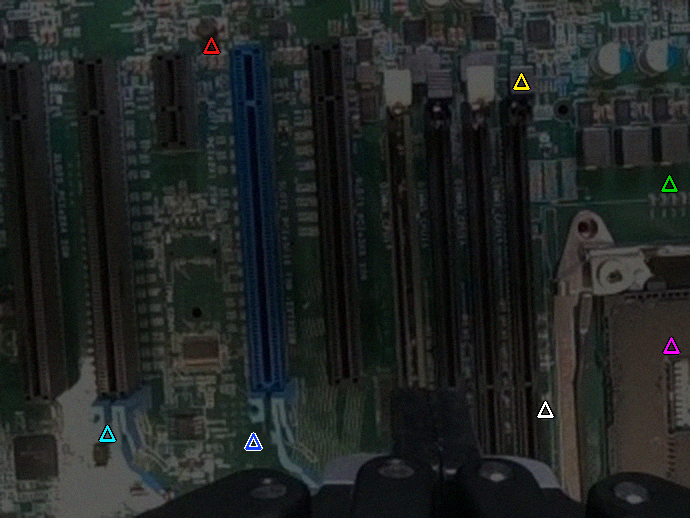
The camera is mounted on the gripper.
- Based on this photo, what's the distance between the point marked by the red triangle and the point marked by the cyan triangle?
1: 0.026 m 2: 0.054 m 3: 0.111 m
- 3
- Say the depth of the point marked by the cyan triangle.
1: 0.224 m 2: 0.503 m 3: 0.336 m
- 1
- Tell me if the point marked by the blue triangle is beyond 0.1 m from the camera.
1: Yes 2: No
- 1
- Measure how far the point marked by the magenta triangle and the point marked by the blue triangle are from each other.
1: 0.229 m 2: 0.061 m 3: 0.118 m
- 3
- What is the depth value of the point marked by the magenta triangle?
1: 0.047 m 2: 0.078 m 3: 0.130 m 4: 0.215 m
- 4
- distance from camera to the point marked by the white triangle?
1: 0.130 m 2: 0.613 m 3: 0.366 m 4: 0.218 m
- 4
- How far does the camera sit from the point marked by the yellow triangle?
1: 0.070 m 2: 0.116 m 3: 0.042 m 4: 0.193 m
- 4
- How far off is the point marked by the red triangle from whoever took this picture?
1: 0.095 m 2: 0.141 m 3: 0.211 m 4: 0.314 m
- 3
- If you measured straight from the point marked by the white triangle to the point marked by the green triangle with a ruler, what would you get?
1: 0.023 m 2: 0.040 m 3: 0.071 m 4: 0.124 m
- 3
